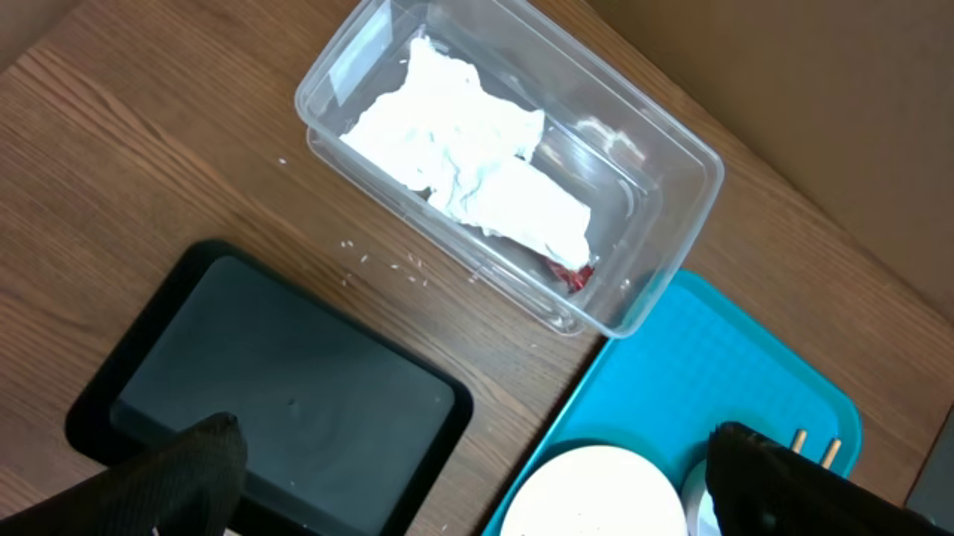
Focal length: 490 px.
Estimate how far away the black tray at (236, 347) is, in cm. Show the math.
Real size ≈ 28.5 cm
Edges: (129, 332), (418, 505)
Size in the image = √((418 − 129)² + (505 − 332)²) = 337 px
Depth = focal length × real size / size in the image = 490 × 28.5 / 337 = 41.4 cm
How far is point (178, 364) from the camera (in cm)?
40.4
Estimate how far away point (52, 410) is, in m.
0.38
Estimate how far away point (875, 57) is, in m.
0.38
